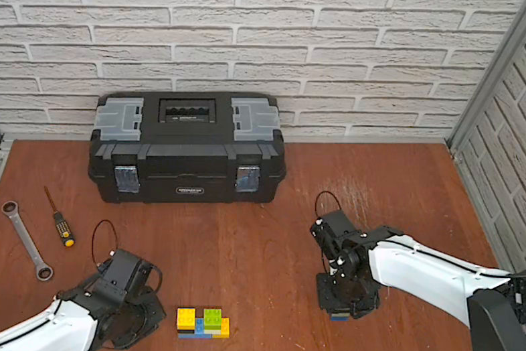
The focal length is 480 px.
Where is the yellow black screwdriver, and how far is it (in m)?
(63, 229), 1.025 m
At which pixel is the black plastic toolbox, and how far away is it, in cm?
(146, 147), 97.0 cm
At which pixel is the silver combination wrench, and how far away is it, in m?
(43, 272), 0.986 m
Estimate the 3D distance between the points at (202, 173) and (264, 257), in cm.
21.8
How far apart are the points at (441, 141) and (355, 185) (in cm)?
31.2
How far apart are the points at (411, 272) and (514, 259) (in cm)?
59.9
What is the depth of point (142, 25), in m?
1.030
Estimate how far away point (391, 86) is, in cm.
115.6
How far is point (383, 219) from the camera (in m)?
1.090
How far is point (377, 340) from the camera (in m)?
0.908
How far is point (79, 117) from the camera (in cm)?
121.7
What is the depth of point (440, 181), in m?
1.160
